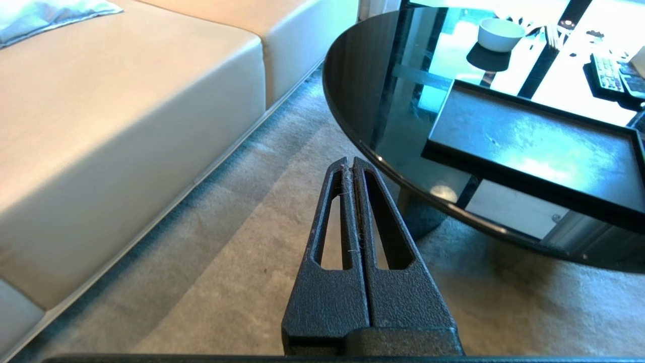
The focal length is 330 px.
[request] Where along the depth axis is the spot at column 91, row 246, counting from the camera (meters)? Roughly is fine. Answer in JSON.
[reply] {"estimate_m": 0.66}
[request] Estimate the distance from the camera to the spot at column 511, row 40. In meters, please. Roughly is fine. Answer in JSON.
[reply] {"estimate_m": 0.85}
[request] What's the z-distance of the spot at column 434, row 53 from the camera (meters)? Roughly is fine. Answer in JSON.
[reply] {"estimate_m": 0.85}
